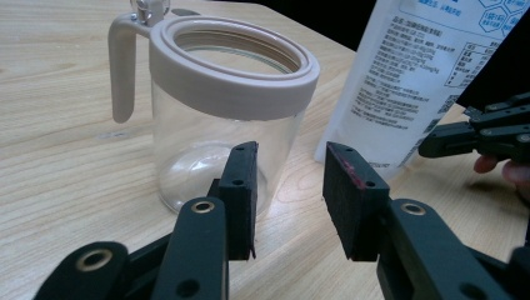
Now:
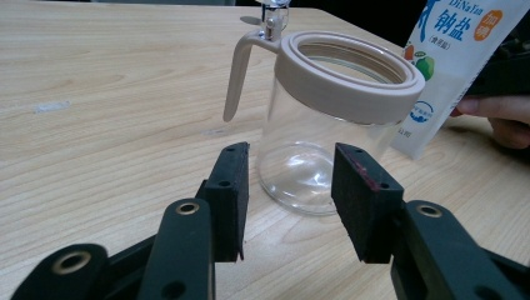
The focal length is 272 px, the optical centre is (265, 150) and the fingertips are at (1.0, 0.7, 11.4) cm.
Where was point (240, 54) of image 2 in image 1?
[116, 41]
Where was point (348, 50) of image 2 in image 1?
[243, 38]
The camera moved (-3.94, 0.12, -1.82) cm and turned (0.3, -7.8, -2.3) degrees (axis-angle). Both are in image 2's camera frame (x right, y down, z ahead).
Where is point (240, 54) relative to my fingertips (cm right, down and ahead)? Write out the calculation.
Same point in image 1: (116, 41)
Lens distortion: small
Without the rotation = (116, 41) rotated by (-0.3, 7.8, 2.3) degrees = (165, 44)
Disparity in x = 165 - 240 = -75 px
Pixels from centre = 165 - 265 = -100 px
Depth = (focal length * move right - pixels from centre * move ahead) / disparity = (272 * (-3.94) - (-100) * (-1.82)) / (-75) = (-1071.68 - 182) / (-75) = -1253.68 / (-75) = 16.7 cm
Right of the camera = (x - centre x) * depth / focal length = (240 - 265) * 16.7 / 272 = -1.5 cm
Down from the camera = (y - centre y) * depth / focal length = (54 - 150) * 16.7 / 272 = -5.9 cm
Offset = (right, down, depth) - fingertips = (-1.5, -5.9, 16.7) - (1.0, 0.7, 11.4) = (-2.5, -6.6, 5.3) cm
Between the fingers? no
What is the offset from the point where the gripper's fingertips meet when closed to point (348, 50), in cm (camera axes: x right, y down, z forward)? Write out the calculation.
Same point in image 1: (243, 38)
Lens distortion: small
Without the rotation = (243, 38) rotated by (-0.3, 7.8, 2.3) degrees = (285, 40)
Disparity in x = 285 - 348 = -63 px
Pixels from centre = 285 - 265 = 20 px
Depth = (focal length * move right - pixels from centre * move ahead) / disparity = (272 * (-3.94) - 20 * (-1.82)) / (-63) = (-1071.68 - (-36.4)) / (-63) = -1035.28 / (-63) = 16.4 cm
Right of the camera = (x - centre x) * depth / focal length = (348 - 265) * 16.4 / 272 = 5.0 cm
Down from the camera = (y - centre y) * depth / focal length = (50 - 150) * 16.4 / 272 = -6.0 cm
Offset = (right, down, depth) - fingertips = (5.0, -6.0, 16.4) - (1.0, 0.7, 11.4) = (4.0, -6.7, 5.0) cm
Between the fingers? no
